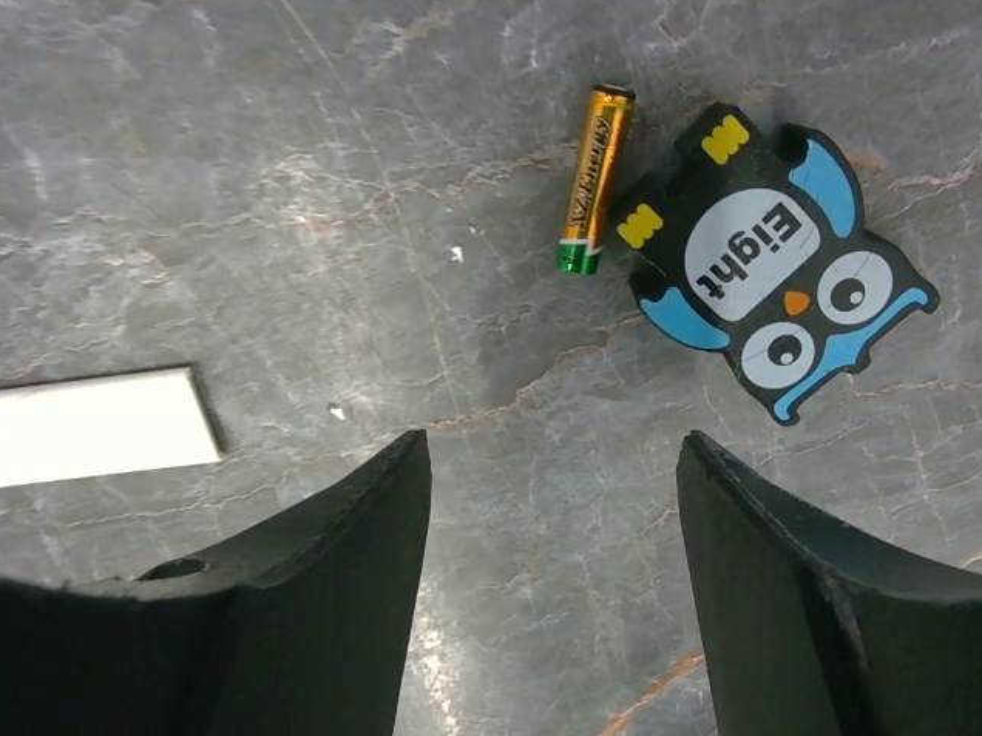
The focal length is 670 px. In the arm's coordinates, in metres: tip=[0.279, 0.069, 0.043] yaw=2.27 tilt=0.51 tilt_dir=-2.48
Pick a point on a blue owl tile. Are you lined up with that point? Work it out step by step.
Blue owl tile: pixel (777, 281)
Where the gripper would land: (553, 381)
Error right in the image ≈ 0.050 m
Error up in the image ≈ 0.033 m
Image right, in the arm's axes = (cos(yaw), sin(yaw)) = (cos(2.27), sin(2.27)) = (-0.644, 0.765)
Image up, in the arm's axes = (-sin(yaw), cos(yaw)) = (-0.765, -0.644)
Move = error right × image right + error up × image up = 0.050 × (-0.644, 0.765) + 0.033 × (-0.765, -0.644) = (-0.057, 0.017) m
New position = tip + move = (0.279, 0.069) + (-0.057, 0.017) = (0.222, 0.086) m
Length of the move = √((-0.057)² + 0.017²) = 0.059 m
Lined up (within 0.02 m)? 0.059 ≥ 0.02, so no
